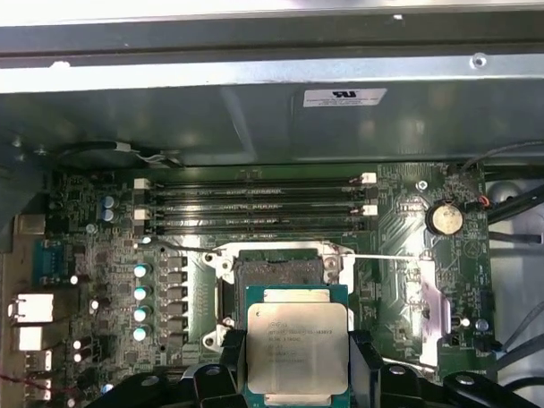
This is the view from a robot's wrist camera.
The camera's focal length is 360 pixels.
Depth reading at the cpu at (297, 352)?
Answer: ~149mm
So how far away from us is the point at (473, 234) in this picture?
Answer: ~238mm
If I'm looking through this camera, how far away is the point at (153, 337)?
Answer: ~237mm
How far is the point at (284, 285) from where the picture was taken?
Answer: ~160mm
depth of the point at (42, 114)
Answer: ~144mm
